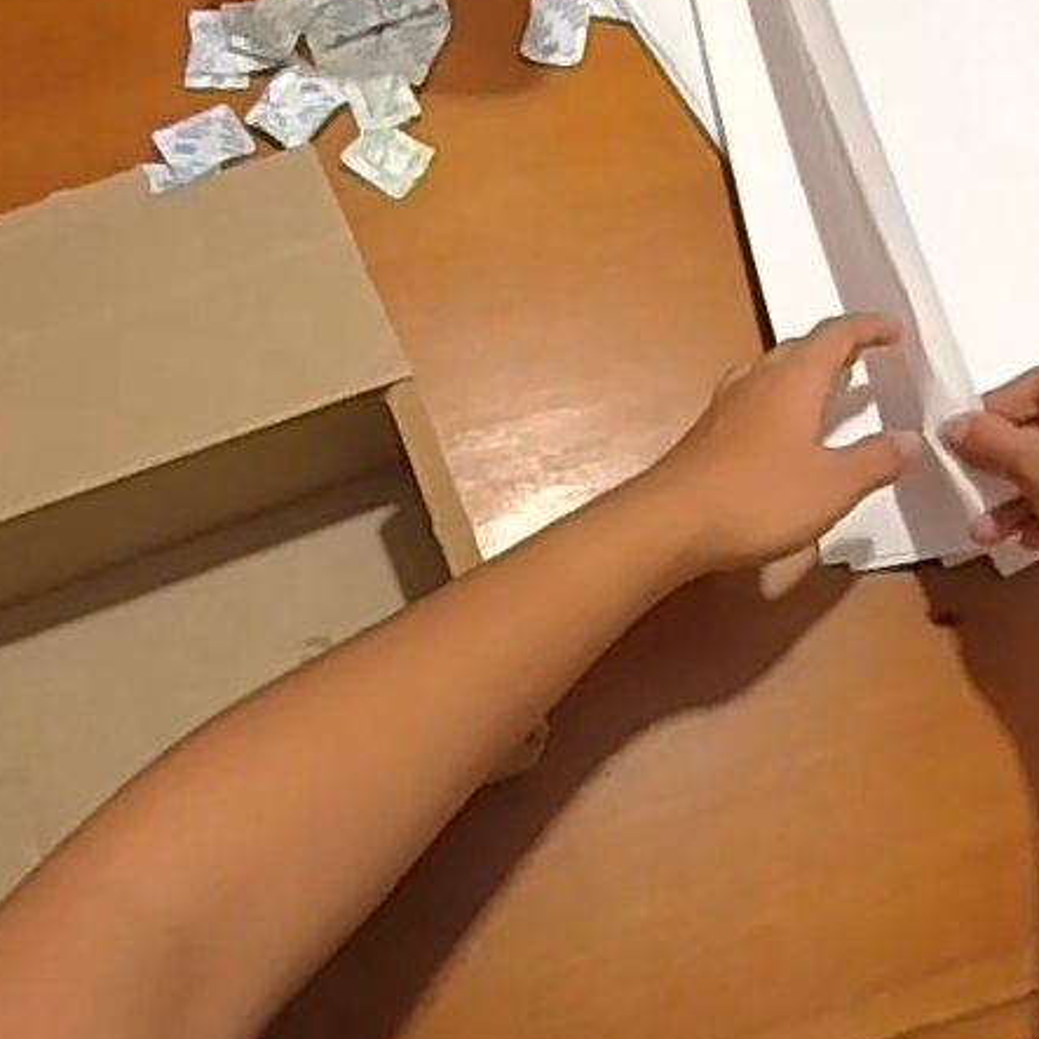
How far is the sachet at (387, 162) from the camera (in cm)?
64.1
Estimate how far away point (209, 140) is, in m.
0.639
